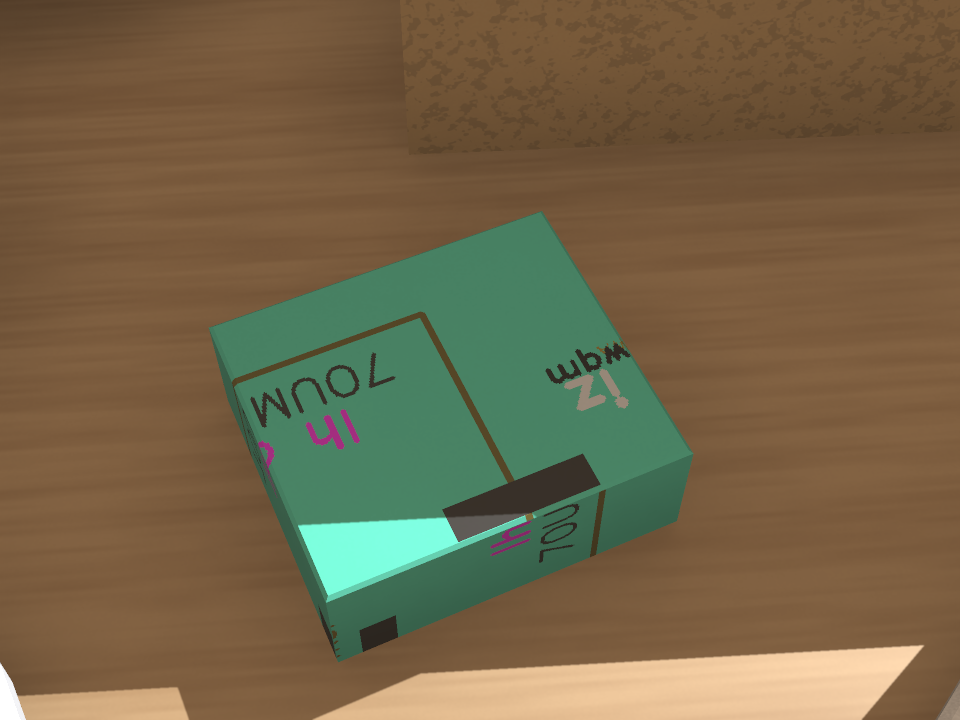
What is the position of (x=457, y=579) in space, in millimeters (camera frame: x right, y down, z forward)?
(-4, 43, 279)

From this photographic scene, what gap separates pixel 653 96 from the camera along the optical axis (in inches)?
13.85

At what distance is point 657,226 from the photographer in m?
0.351

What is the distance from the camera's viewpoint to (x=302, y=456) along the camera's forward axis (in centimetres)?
27.9

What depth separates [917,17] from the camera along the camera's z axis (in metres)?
0.335

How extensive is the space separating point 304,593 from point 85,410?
69mm

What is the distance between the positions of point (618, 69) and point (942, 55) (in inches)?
3.11

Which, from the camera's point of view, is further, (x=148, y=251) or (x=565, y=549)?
(x=148, y=251)

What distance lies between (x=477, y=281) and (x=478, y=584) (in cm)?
6.4

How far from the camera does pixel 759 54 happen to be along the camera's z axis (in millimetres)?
342

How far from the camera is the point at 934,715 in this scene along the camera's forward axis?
280 mm

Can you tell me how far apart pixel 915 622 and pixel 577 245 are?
11.8 centimetres

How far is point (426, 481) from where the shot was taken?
0.905ft

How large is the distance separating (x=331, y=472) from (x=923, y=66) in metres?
0.181

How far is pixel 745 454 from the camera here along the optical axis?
0.314 m

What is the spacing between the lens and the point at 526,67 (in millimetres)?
341

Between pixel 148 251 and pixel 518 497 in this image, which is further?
pixel 148 251

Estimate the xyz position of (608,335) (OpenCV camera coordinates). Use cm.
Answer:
(2.7, -0.5, 29.6)

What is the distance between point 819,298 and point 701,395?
0.041 m

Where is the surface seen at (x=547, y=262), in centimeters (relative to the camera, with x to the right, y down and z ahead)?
(1.5, -2.1, 30.6)
